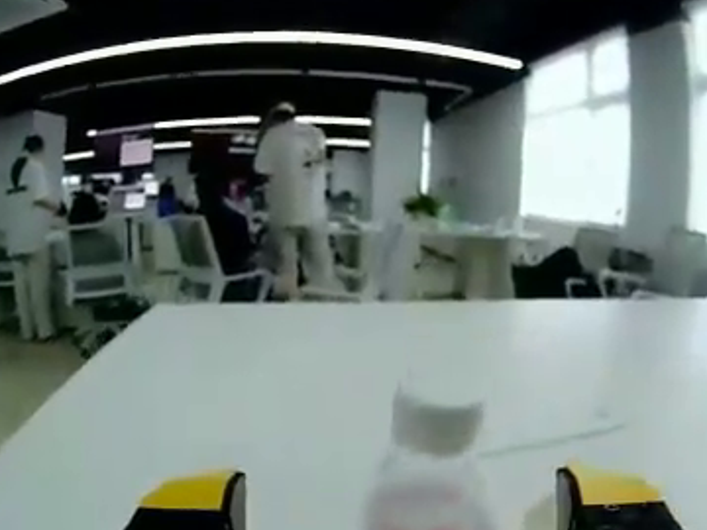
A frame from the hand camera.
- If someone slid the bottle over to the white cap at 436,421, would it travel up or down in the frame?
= up
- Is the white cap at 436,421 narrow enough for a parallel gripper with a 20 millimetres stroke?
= No
